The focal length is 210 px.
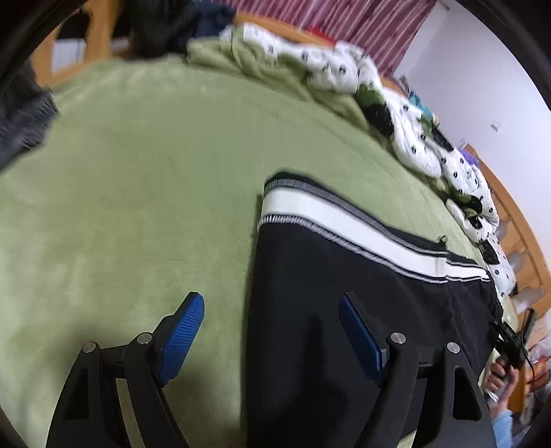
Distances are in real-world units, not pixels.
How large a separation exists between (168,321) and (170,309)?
0.137 feet

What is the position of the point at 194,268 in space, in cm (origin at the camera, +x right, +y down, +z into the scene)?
(-5.4, 2.0, 14.2)

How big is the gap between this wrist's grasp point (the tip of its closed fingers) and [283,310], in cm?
1.3

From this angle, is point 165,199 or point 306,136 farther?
point 306,136

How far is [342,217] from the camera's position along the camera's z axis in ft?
0.624

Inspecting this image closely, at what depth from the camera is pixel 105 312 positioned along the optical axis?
0.096 meters

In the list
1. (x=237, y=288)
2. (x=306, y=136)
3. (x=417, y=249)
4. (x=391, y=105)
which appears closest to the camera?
(x=237, y=288)

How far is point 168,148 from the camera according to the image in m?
0.206

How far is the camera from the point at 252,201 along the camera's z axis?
20.5cm

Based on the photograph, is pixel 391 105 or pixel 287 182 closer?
pixel 287 182

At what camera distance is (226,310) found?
0.436ft

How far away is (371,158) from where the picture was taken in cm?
46.9

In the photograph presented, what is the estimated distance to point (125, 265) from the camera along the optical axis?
0.393 feet

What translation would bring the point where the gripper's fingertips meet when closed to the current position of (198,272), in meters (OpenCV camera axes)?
(-0.051, -0.012, 0.010)

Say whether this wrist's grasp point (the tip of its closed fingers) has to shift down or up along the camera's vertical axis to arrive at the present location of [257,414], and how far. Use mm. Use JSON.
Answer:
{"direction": "down", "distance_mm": 67}

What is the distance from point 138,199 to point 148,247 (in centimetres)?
5.2

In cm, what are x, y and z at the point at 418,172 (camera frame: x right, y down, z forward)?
(56.4, -25.6, 64.2)

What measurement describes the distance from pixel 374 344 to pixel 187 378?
0.335 feet

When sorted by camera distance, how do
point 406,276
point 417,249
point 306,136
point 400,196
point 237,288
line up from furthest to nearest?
1. point 400,196
2. point 306,136
3. point 417,249
4. point 406,276
5. point 237,288

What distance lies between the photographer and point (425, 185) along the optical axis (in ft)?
2.166

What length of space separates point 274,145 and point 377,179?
0.799 ft

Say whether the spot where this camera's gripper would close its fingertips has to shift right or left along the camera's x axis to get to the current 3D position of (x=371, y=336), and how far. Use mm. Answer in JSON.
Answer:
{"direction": "right", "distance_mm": 41}

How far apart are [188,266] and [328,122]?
534 millimetres

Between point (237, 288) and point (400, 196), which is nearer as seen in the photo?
point (237, 288)

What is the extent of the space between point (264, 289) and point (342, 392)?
0.089 m

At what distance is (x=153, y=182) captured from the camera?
0.170 m

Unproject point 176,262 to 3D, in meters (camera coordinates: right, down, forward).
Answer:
(-0.067, 0.016, 0.139)
